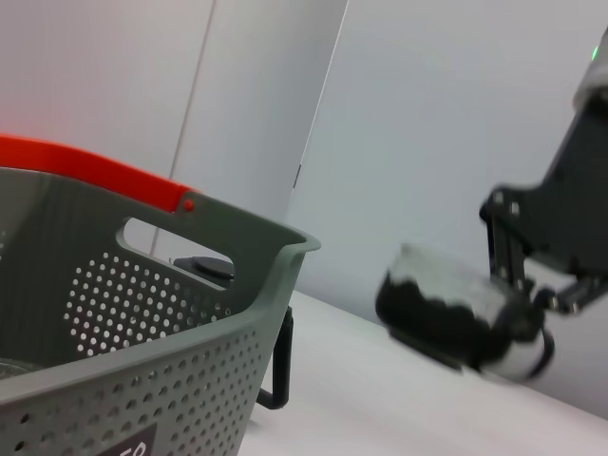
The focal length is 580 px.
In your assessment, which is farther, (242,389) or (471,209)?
(471,209)

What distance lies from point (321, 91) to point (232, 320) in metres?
0.748

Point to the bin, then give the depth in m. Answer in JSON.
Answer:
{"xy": [190, 295], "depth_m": 0.442}

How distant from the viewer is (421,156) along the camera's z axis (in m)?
0.938

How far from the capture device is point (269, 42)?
2.501 feet

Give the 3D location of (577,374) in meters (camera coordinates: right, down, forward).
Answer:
(0.422, 0.216, 0.884)

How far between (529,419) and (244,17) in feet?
1.988

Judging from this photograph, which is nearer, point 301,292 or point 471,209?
point 471,209

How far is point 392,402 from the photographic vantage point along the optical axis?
65.5 cm

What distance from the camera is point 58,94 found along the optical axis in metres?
0.476

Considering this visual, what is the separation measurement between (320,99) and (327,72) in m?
0.045

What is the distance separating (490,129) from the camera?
89.9 centimetres

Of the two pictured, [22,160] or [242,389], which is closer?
[242,389]

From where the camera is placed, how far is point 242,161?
2.616 ft

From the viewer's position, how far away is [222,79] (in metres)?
0.689

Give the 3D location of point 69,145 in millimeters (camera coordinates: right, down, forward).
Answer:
(-196, -74, 502)

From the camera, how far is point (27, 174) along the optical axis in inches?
17.61

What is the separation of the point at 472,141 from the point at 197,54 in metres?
0.476
